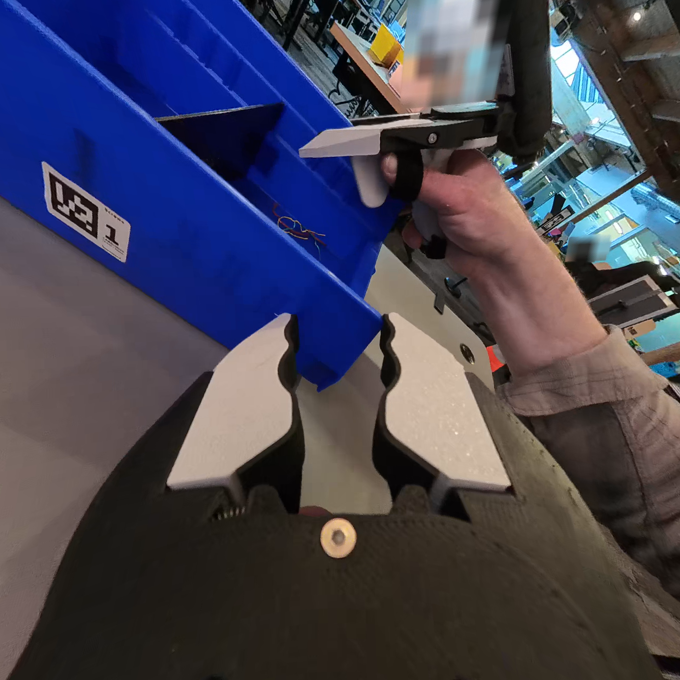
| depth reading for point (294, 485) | 17.1 centimetres |
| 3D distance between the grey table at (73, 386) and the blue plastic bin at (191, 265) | 7.7 centimetres |
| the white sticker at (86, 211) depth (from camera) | 13.2 centimetres |
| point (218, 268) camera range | 13.5 centimetres |
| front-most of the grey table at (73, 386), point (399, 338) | point (399, 338) |
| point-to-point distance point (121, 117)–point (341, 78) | 157.5 centimetres |
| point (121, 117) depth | 9.8 centimetres |
